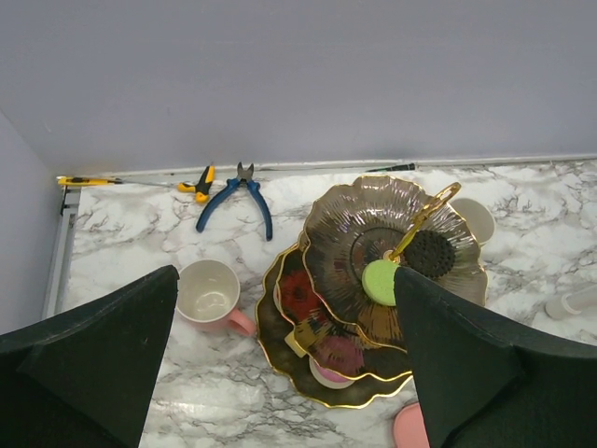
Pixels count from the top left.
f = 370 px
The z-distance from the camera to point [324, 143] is 25.5 inches.
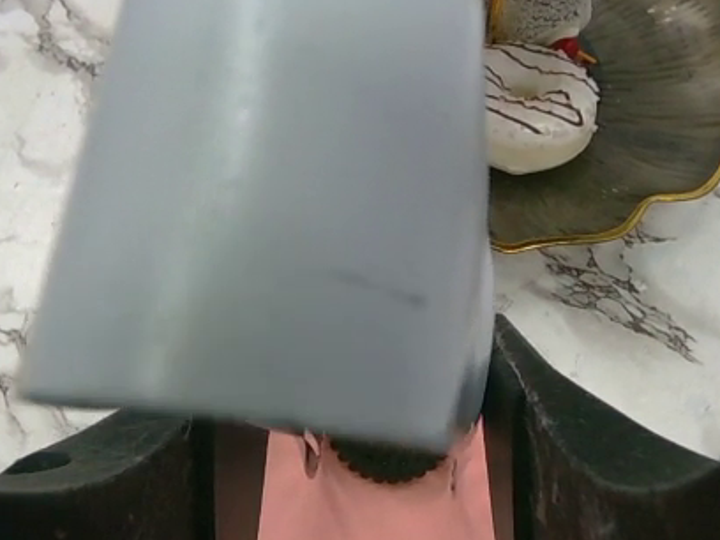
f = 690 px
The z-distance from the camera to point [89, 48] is 14.2 inches.
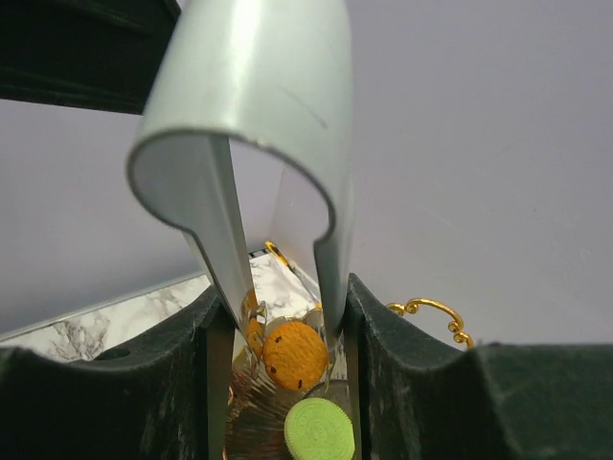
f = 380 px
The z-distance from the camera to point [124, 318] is 21.3 inches.
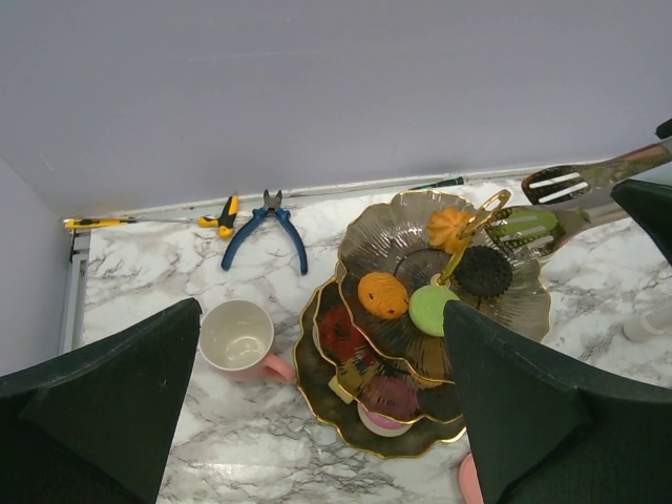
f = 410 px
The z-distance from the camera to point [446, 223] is 14.1 inches.
